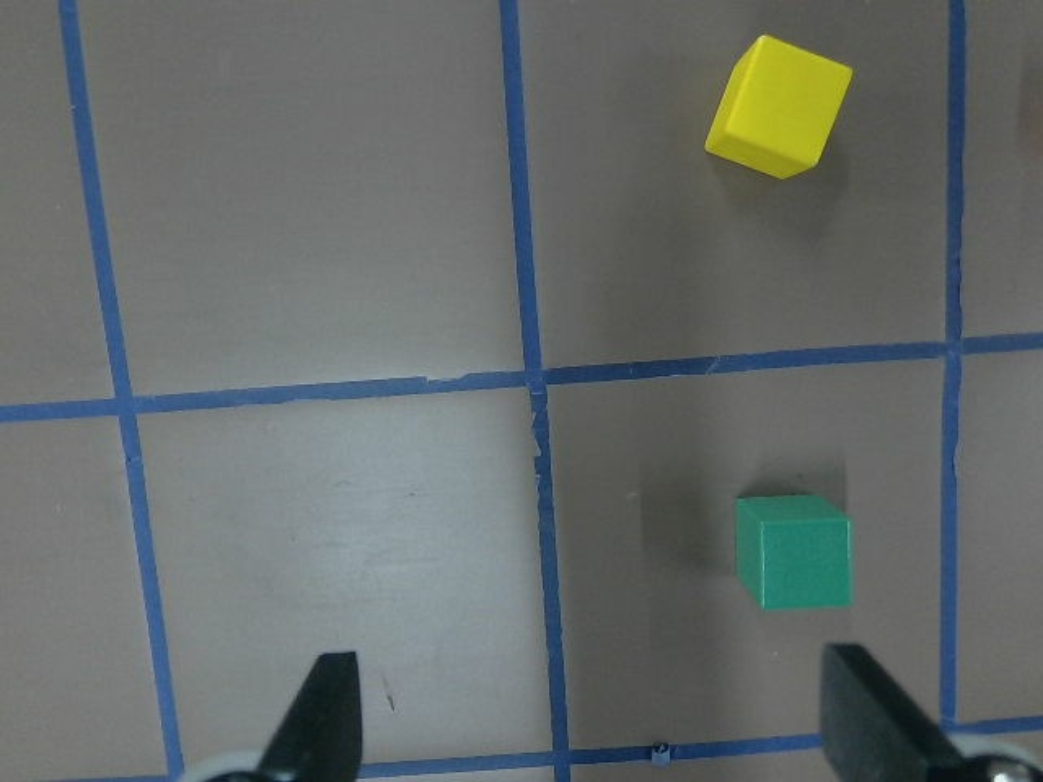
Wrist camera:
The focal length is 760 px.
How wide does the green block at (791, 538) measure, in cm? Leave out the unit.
6.2
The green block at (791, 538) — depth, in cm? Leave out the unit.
39.8
